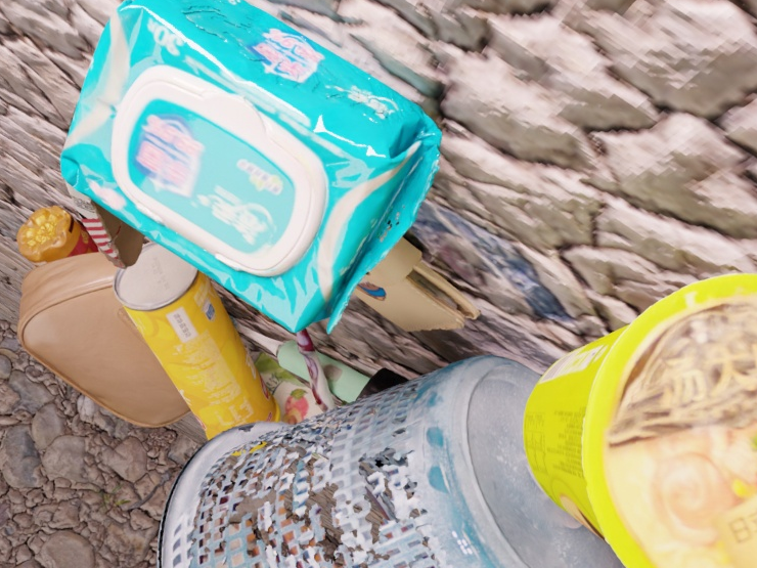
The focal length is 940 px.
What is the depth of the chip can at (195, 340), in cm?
77.6
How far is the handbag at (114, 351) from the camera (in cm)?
85.3
